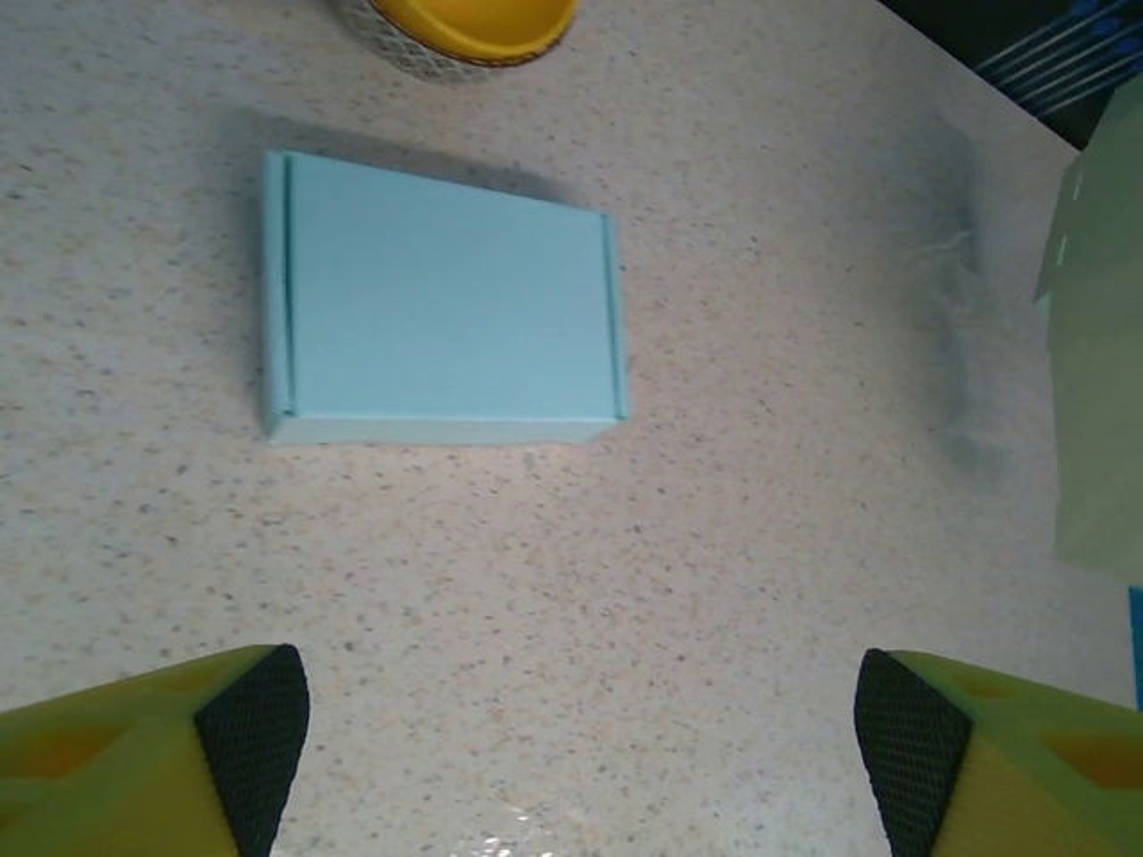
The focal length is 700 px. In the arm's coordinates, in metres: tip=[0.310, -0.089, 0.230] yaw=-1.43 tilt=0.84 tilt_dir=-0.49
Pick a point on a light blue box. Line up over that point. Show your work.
Light blue box: at (442, 313)
Spot straight below the gripper: (282, 592)
Offset right in the image ~ 0.045 m
Offset up in the image ~ 0.113 m
Image right, in the arm's axes = (cos(yaw), sin(yaw)) = (cos(-1.43), sin(-1.43)) = (0.140, -0.990)
Image up, in the arm's axes = (-sin(yaw), cos(yaw)) = (0.990, 0.140)
Move = offset right * image right + offset up * image up = 0.045 * (0.140, -0.990) + 0.113 * (0.990, 0.140) = (0.118, -0.029) m
Target = tip + move = (0.310, -0.089) + (0.118, -0.029) = (0.428, -0.118) m
Distance to move = sqrt(0.118**2 + (-0.029)**2) = 0.122 m
Lined up already (within 0.02 m)? 0.122 >= 0.02, so no
